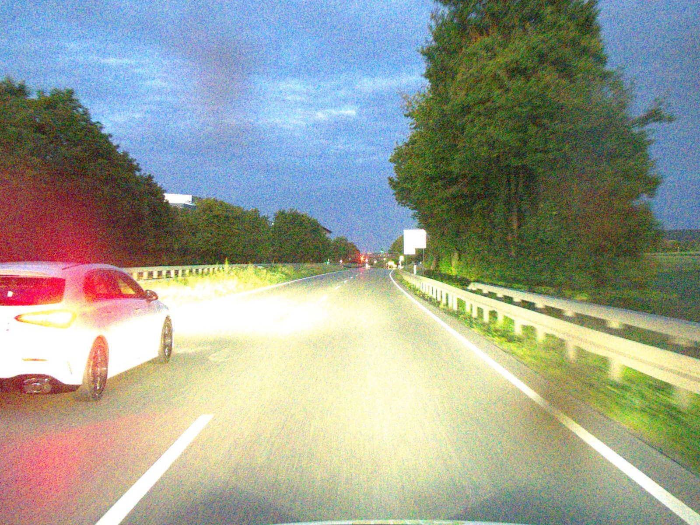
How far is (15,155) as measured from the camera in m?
34.9

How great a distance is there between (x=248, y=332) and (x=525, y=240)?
39.1ft

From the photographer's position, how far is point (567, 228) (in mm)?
18670

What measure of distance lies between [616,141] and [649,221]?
2.11 m

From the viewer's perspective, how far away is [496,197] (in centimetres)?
2856

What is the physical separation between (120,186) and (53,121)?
9783mm

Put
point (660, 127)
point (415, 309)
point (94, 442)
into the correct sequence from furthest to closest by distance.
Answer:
point (415, 309)
point (660, 127)
point (94, 442)

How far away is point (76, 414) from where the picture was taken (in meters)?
6.90

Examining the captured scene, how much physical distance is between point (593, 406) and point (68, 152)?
4747 centimetres

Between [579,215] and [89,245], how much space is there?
152ft

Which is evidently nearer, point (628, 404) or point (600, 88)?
point (628, 404)

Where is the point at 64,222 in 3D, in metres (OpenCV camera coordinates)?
(-21.58, -2.88, 54.04)

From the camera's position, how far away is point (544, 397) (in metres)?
7.90

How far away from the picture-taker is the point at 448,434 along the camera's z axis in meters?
6.21

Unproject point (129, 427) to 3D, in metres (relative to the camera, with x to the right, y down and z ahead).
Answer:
(-1.98, 1.41, 6.42)

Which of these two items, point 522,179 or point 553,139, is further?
point 522,179

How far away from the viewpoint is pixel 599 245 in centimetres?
1784

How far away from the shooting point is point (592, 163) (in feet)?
60.9

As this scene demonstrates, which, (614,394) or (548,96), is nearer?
(614,394)

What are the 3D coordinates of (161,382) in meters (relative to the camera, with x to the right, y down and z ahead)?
(-2.32, 1.41, 8.79)

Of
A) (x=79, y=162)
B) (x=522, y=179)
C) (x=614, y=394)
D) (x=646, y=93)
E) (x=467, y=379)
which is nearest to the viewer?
(x=614, y=394)

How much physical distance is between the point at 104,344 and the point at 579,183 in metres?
13.9

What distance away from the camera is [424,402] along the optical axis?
24.9 ft
